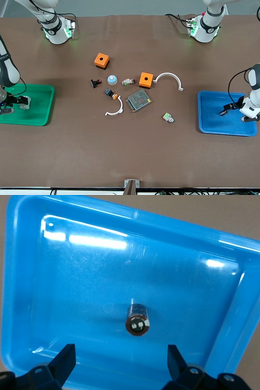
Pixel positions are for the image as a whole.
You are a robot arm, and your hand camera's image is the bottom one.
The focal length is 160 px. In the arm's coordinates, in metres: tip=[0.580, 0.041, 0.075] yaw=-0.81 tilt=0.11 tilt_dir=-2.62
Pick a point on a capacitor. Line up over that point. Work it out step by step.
Capacitor: at (137, 320)
Spot straight below the gripper: (125, 325)
Offset right in the image ≈ 0.019 m
Offset up in the image ≈ 0.024 m
Image right, in the arm's axes = (cos(yaw), sin(yaw)) = (cos(-0.81), sin(-0.81)) = (0.689, -0.724)
Image up, in the arm's axes = (-sin(yaw), cos(yaw)) = (0.724, 0.689)
Move = offset right × image right + offset up × image up = 0.019 × (0.689, -0.724) + 0.024 × (0.724, 0.689) = (0.030, 0.003) m
Goal = tip + move = (0.580, 0.041) + (0.030, 0.003) = (0.610, 0.044) m
Length of the move = √(0.030² + 0.003²) = 0.030 m
Lined up before the move (within 0.02 m)? 0.030 ≥ 0.02, so no
